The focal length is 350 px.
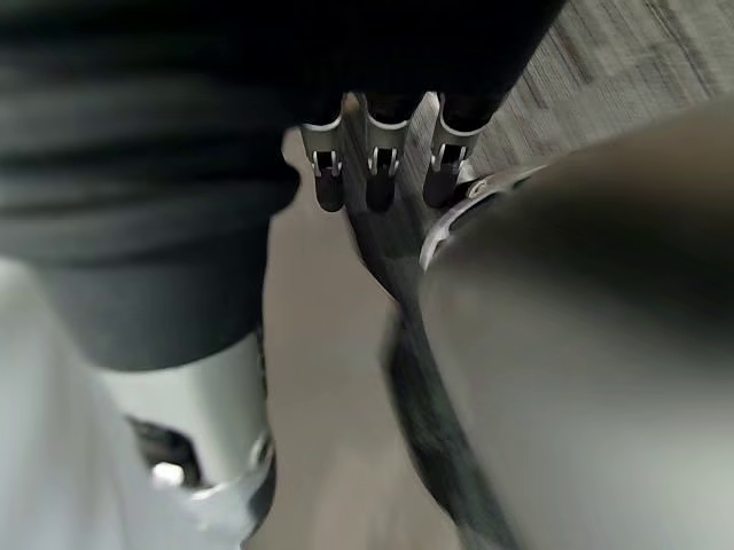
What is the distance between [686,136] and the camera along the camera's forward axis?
4.71 inches

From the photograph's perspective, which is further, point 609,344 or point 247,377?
point 609,344

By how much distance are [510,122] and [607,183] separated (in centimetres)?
61.0

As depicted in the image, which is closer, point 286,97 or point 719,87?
point 286,97

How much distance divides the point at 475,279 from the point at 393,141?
71 millimetres

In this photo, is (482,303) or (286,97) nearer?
(286,97)

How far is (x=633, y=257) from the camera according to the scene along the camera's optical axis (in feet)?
0.362

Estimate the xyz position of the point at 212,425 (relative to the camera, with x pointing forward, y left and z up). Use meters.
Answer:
(0.080, 0.033, -0.032)

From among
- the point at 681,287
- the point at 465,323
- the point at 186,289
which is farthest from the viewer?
the point at 465,323

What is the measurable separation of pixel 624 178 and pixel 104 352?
0.529ft

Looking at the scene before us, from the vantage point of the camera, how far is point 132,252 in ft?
0.181

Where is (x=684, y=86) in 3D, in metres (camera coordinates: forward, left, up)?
(0.540, -0.521, 0.323)

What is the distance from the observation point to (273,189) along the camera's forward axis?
6.1 cm

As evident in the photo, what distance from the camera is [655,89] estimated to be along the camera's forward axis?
0.554m

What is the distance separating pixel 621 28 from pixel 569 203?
68.1 centimetres

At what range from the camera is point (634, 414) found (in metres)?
0.099

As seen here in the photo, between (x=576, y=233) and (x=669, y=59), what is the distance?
26.73 inches

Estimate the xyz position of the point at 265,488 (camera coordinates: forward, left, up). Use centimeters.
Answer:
(9.8, 2.6, -5.7)

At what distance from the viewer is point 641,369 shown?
101mm

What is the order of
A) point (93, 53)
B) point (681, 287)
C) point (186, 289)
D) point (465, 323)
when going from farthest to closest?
point (465, 323), point (681, 287), point (186, 289), point (93, 53)

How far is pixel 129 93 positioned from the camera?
45 millimetres

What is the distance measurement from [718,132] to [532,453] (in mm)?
127

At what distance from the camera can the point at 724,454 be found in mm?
83
